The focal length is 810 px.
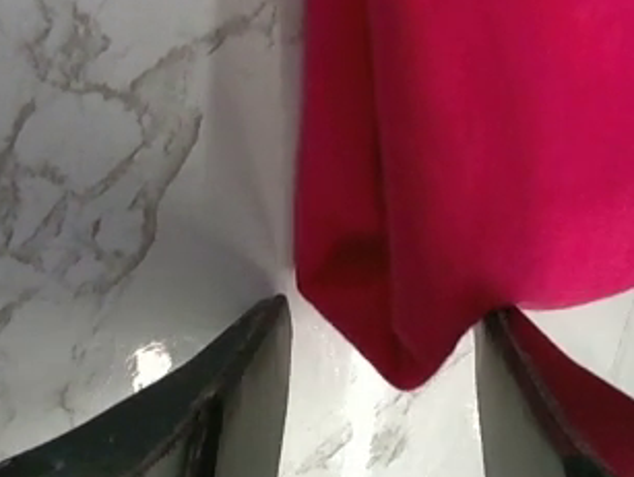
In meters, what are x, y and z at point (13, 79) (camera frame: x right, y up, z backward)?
(-0.040, 0.021, -0.109)

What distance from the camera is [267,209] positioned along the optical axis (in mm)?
140

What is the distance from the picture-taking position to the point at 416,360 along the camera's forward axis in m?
0.150

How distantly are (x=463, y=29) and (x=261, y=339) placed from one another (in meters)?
0.058

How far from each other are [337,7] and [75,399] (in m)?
0.078

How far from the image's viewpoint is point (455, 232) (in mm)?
140

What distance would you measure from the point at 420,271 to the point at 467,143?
24 millimetres

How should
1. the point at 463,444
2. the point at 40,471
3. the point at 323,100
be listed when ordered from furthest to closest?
the point at 463,444
the point at 323,100
the point at 40,471

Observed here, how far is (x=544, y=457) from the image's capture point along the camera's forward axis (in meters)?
0.081

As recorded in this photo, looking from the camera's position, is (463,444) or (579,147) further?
(463,444)

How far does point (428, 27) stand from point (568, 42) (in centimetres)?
3.2

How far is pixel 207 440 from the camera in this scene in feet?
0.286

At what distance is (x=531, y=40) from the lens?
0.446 ft

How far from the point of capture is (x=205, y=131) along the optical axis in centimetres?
12.6

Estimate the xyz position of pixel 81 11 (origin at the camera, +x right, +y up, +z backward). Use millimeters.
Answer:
(-31, 30, -109)

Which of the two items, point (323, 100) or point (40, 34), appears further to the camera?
point (323, 100)

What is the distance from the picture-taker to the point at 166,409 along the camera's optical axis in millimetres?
93

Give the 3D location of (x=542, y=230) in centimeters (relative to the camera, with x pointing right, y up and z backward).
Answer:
(4.3, 0.2, -15.2)

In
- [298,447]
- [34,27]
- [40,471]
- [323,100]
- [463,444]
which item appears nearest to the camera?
[40,471]

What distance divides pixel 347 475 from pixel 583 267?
0.242ft

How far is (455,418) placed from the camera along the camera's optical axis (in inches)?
7.92

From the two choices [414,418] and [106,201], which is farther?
[414,418]

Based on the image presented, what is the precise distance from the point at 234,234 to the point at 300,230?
0.038ft
